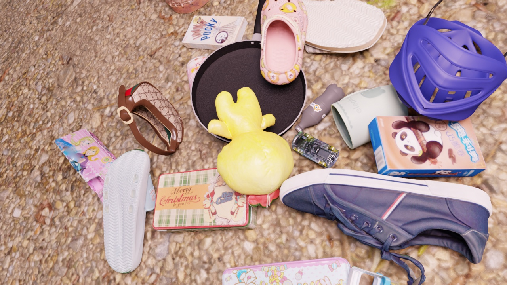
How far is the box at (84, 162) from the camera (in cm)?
83.2
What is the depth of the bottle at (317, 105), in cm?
66.8
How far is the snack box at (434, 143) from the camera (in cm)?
53.8
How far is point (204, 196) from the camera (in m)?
0.66
